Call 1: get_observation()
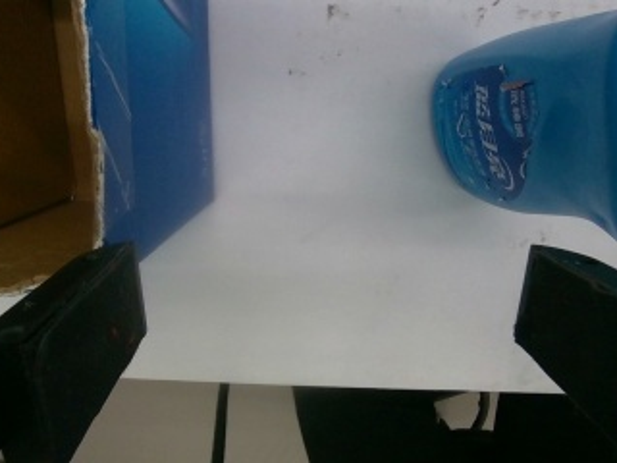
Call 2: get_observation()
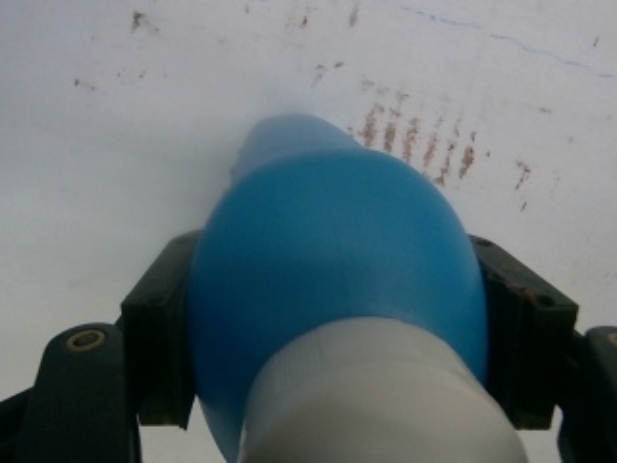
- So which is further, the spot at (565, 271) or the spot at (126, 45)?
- the spot at (565, 271)
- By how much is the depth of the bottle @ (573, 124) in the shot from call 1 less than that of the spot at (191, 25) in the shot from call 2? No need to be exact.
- 0.06 meters
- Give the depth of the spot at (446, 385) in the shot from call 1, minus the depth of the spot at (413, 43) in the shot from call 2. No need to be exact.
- 0.11 meters
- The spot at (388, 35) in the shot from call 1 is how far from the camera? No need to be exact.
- ~0.26 meters
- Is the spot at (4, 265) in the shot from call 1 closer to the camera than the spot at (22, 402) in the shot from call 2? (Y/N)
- N
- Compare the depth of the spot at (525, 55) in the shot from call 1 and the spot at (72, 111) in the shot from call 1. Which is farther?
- the spot at (72, 111) in the shot from call 1
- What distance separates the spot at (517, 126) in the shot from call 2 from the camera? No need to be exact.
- ~0.23 meters
